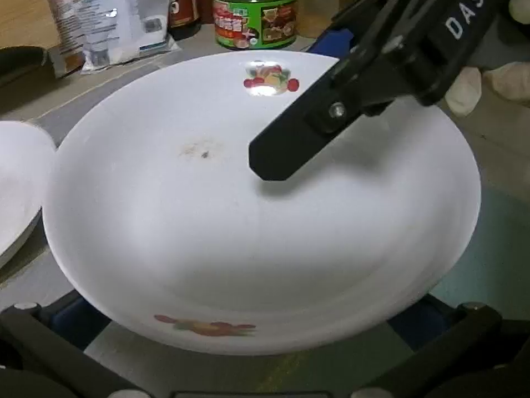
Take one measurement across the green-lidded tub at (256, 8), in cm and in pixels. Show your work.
True size ≈ 9.3 cm
Edges: (212, 10), (297, 5)
Apparent size = sqrt((297 - 212)^2 + (10 - 5)^2) = 85 px
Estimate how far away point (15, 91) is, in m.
0.41
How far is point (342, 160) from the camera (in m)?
0.19
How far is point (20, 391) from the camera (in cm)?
5.5
